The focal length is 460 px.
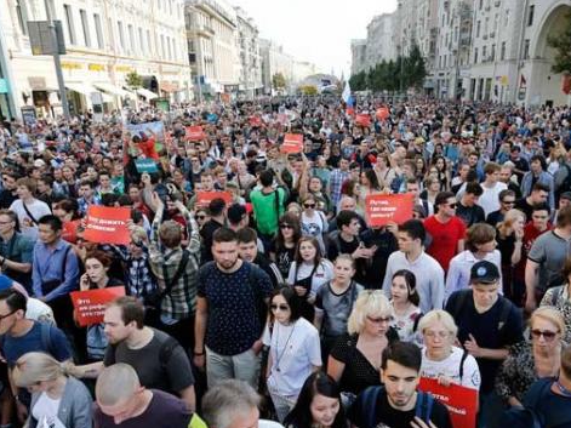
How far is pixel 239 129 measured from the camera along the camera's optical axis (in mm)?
23493

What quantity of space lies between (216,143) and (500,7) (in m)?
46.6

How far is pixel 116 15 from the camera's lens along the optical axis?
43975 millimetres

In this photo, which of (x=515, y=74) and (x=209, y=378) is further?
(x=515, y=74)

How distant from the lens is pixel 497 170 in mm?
7509

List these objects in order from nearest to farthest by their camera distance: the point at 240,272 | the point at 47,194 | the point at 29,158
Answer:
the point at 240,272, the point at 47,194, the point at 29,158

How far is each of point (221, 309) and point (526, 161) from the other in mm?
9269

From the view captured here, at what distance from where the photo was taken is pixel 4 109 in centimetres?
2590

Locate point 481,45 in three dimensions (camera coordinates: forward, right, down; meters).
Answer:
(56.28, 24.07, -20.24)

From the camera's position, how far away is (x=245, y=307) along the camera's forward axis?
408 centimetres

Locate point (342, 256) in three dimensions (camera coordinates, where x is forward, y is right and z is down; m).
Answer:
(4.25, 0.55, 0.41)

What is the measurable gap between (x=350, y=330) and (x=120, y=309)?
1.68 m

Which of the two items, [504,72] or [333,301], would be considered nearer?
[333,301]

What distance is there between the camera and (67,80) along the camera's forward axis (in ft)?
110

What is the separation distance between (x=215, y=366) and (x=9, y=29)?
28.6m

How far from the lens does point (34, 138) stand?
19.4 metres

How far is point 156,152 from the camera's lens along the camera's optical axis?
14.7 meters

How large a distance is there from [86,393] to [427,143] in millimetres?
14012

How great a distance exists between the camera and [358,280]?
5.74 metres

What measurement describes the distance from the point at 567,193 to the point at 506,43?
4491 cm

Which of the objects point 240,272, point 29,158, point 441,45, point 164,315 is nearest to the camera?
point 240,272

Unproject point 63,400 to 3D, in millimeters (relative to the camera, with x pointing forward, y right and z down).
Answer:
(3140, -1499, 1284)

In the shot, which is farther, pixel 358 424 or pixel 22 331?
pixel 22 331
